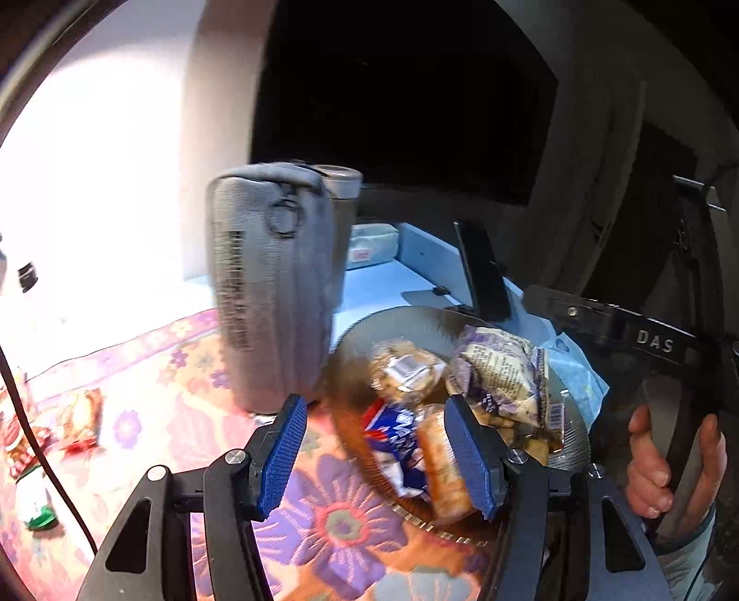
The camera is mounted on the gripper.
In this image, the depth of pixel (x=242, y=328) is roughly 18.8 centimeters.
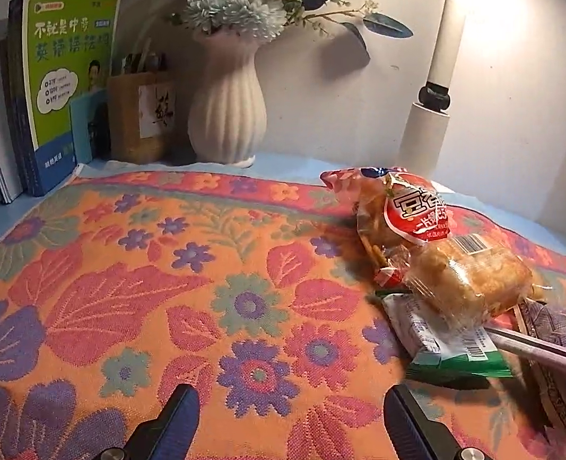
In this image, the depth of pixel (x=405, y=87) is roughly 38.4 centimeters.
